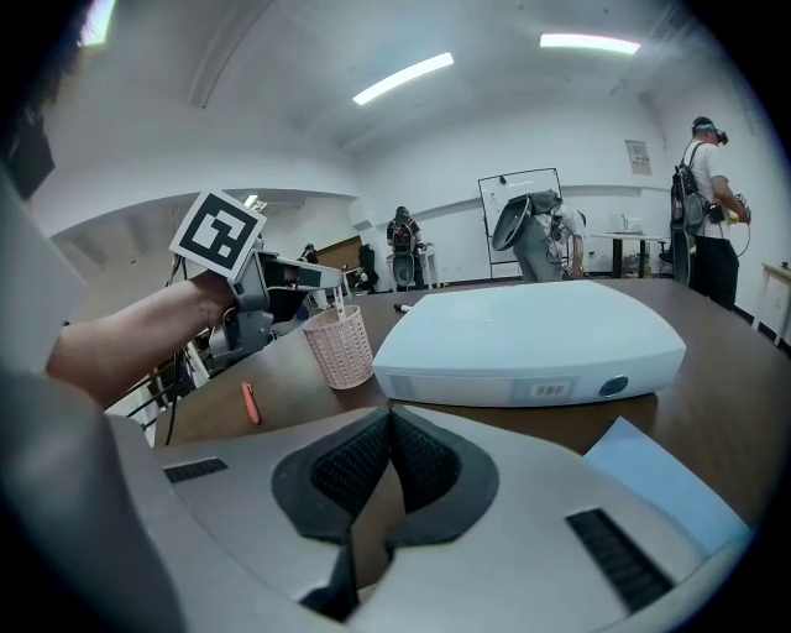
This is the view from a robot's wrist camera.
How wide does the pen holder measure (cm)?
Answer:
7.6
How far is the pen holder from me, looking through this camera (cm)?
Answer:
23.2
